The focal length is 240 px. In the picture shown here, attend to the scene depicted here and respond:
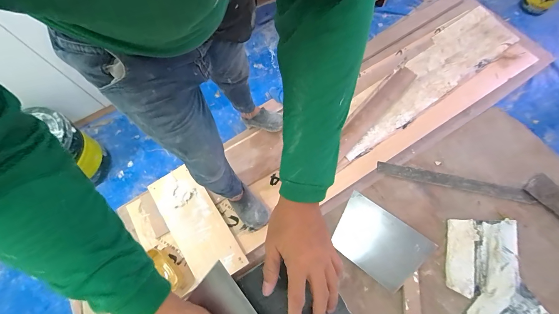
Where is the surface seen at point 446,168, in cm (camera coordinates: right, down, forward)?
(29.9, 2.0, 43.5)

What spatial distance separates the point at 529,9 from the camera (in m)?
1.651

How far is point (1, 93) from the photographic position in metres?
0.227

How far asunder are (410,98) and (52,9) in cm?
148.2

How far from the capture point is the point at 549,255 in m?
0.378

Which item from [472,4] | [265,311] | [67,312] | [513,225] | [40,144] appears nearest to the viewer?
[40,144]

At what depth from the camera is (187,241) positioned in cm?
102.6

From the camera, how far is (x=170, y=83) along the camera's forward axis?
479 millimetres

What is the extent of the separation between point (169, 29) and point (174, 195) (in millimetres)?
924

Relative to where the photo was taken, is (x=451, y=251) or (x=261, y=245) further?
(x=261, y=245)

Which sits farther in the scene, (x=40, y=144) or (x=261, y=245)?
(x=261, y=245)

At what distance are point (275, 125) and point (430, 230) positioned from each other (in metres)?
0.898

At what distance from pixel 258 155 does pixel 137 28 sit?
36.42 inches

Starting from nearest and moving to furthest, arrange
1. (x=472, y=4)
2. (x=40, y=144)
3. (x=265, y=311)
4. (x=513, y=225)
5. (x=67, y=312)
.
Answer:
1. (x=40, y=144)
2. (x=265, y=311)
3. (x=513, y=225)
4. (x=67, y=312)
5. (x=472, y=4)

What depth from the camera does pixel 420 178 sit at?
427mm

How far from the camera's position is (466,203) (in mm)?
406

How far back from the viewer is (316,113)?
289 mm

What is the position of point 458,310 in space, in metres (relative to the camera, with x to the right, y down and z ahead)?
(0.258, 0.220, 0.351)

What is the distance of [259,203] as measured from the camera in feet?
3.619

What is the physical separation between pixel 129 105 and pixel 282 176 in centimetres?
34.4

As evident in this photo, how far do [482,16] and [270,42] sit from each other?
1286 millimetres

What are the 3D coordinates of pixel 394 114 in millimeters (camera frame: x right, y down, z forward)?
(607, -226, 1289)
